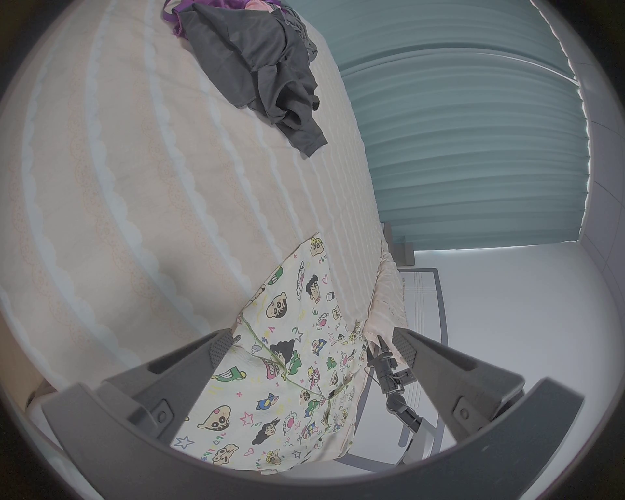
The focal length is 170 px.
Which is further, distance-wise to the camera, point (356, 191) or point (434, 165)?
point (434, 165)

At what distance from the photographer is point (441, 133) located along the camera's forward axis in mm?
926

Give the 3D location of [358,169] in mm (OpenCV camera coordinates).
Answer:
(248, -422, 818)

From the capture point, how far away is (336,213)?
0.490 m

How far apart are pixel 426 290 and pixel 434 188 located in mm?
874

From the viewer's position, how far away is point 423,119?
3.061ft

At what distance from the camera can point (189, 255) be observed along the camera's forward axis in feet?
0.504

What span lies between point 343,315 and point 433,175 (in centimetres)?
140.1

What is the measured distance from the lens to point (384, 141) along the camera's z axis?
3.794ft

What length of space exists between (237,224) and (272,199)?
0.267 feet

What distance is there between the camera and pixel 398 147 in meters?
1.143

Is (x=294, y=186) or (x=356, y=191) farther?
(x=356, y=191)

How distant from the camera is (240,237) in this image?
0.692 feet

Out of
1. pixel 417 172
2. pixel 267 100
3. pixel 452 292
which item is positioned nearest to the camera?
pixel 267 100

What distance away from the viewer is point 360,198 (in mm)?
774

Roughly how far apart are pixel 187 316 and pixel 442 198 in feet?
5.784

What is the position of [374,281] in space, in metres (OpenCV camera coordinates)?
(0.352, 0.175, 0.905)

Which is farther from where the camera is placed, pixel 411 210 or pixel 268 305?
pixel 411 210

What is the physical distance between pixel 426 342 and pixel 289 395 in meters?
0.310

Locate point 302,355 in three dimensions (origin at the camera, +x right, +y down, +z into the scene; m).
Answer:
(-0.017, 0.203, 0.291)

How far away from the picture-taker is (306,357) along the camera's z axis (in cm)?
30.2

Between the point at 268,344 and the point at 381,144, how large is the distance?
152.4cm

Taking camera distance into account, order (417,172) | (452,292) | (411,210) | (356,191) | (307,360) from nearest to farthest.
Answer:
(307,360)
(356,191)
(452,292)
(417,172)
(411,210)
